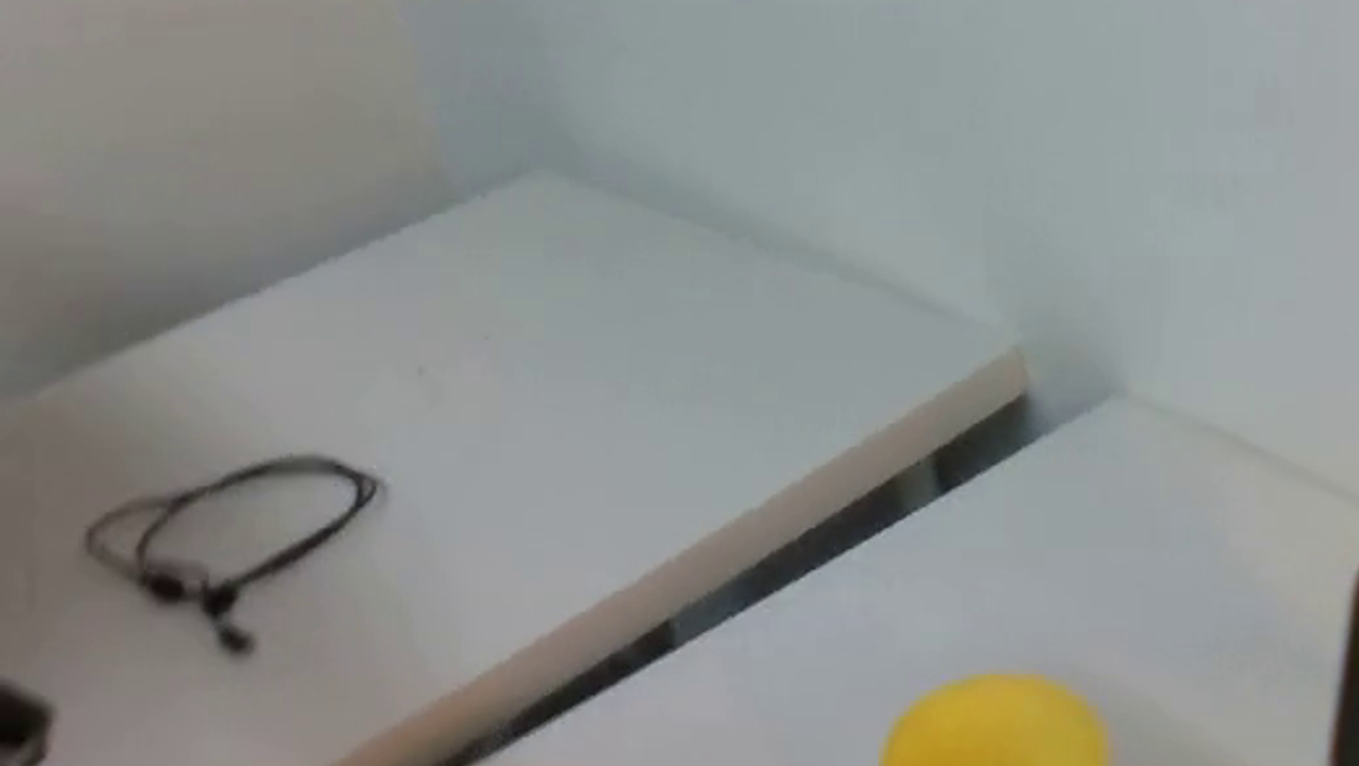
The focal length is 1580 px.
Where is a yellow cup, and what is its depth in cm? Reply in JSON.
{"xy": [997, 756], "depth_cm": 56.6}
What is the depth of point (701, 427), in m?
0.960
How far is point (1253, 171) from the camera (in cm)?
73.2
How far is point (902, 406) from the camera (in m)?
0.940
